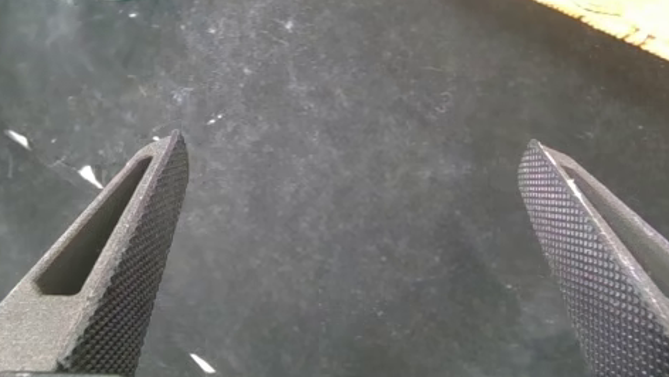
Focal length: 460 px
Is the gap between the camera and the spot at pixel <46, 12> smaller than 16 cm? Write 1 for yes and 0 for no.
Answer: 0
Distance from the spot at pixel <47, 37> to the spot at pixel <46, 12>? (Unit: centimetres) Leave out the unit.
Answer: 2.0
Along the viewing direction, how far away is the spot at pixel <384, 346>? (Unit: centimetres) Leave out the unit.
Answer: 24.9
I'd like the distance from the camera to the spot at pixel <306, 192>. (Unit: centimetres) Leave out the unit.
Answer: 26.6
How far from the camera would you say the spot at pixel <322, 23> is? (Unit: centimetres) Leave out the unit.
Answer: 26.9
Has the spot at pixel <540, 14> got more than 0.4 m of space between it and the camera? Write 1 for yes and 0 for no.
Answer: 0
